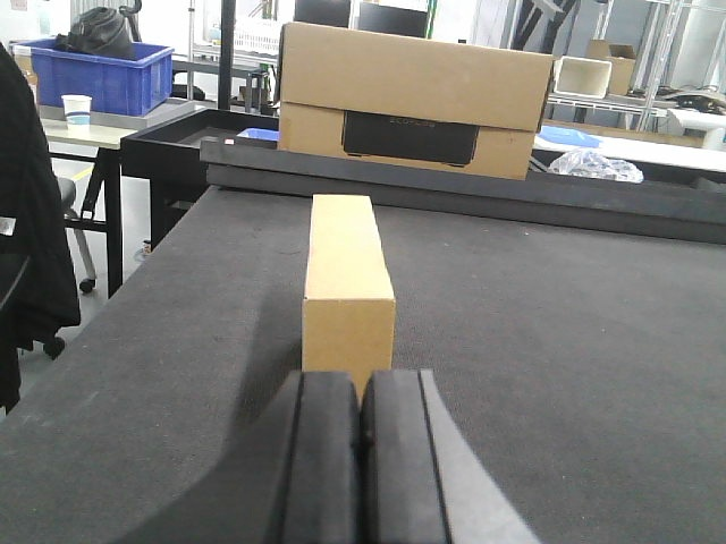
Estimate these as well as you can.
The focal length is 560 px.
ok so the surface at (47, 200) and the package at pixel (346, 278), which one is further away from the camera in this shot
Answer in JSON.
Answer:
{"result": "surface at (47, 200)"}
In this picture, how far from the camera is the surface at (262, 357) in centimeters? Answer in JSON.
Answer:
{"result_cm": 52.5}
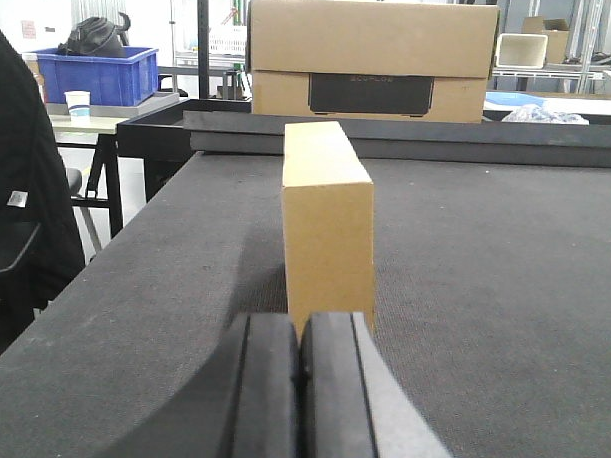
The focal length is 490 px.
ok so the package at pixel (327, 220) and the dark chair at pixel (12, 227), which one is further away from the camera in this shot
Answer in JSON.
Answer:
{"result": "dark chair"}
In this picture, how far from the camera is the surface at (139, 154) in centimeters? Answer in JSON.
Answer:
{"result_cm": 142.4}
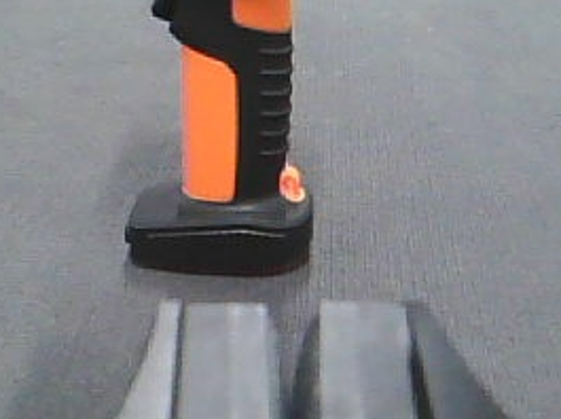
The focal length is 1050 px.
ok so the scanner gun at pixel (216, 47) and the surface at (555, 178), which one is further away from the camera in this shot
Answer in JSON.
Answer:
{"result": "surface at (555, 178)"}
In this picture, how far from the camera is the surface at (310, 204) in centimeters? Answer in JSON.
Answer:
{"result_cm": 44.3}
